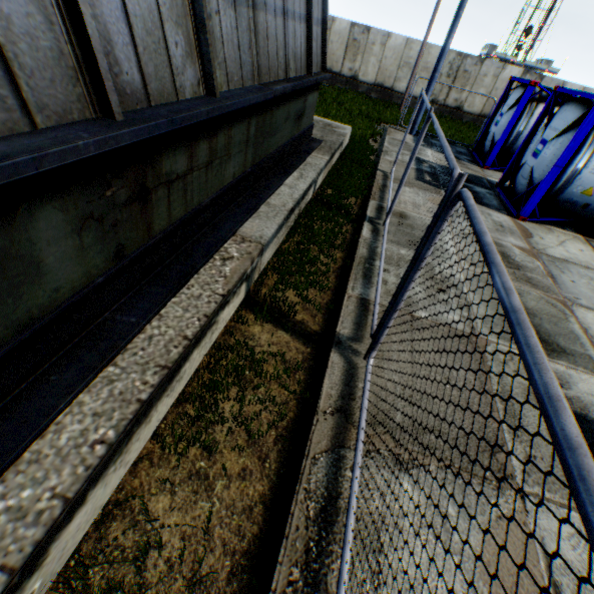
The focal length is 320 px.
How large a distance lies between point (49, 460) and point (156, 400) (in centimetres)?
71

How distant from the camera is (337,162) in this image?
947 cm

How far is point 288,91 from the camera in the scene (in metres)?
5.05

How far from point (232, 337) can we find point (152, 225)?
1511mm

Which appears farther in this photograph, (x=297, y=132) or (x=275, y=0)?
(x=297, y=132)

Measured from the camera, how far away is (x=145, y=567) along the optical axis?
2209mm

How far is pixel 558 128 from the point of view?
8233 mm

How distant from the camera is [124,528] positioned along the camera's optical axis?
2.34 m

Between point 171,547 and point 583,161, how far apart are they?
10737 millimetres

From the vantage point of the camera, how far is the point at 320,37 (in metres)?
7.18

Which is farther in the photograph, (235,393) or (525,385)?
(525,385)

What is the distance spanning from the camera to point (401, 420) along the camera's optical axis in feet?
10.6

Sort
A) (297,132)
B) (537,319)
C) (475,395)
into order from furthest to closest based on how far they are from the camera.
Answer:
(297,132)
(537,319)
(475,395)

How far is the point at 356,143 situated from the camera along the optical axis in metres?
11.2

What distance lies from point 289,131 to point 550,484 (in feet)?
22.7

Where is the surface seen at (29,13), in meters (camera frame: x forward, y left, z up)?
(1.72, 1.41, 1.49)

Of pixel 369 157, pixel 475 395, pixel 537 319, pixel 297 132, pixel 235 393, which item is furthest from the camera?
pixel 369 157

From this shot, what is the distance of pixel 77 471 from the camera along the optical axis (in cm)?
197

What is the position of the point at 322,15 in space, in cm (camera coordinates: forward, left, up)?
(708, -56, 628)

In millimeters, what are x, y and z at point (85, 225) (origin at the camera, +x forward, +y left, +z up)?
(2354, 1526, 515)

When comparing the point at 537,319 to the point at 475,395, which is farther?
the point at 537,319

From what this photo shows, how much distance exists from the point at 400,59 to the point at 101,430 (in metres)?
25.7

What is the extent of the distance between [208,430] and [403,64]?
992 inches
